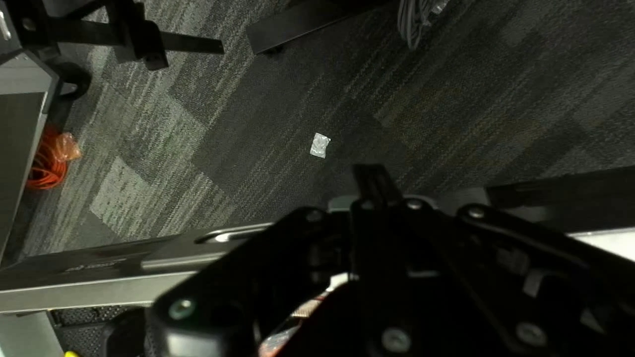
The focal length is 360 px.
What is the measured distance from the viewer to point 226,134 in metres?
1.258

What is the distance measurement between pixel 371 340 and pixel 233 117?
4.037 feet

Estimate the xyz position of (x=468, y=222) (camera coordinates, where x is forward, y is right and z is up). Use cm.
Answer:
(11.8, 4.9, -1.4)

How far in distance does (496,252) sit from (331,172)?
1.049m

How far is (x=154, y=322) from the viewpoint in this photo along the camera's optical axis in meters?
0.077

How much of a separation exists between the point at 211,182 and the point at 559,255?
4.270 ft

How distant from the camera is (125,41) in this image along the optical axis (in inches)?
15.37

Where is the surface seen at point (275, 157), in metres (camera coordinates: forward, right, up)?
(1.219, -0.142, 0.073)

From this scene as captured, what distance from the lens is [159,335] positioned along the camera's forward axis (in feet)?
0.257

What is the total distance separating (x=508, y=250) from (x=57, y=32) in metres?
0.380

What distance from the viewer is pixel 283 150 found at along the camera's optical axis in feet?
3.950

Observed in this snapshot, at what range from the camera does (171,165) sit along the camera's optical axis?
4.474 feet

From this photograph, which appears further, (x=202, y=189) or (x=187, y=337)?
(x=202, y=189)

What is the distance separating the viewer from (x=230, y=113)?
1.238 metres

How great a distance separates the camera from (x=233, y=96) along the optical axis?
4.005 ft

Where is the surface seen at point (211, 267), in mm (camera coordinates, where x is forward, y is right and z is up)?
(98, -29, -23)

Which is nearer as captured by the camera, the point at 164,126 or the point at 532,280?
the point at 532,280

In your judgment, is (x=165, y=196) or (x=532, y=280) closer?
(x=532, y=280)

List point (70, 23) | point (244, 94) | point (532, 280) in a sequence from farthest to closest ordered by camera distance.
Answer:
point (244, 94) > point (70, 23) > point (532, 280)

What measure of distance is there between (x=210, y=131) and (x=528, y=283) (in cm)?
126.7

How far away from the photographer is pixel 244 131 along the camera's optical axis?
1235 mm

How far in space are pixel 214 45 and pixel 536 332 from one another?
0.601 m

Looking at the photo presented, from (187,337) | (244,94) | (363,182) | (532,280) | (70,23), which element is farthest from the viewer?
(244,94)
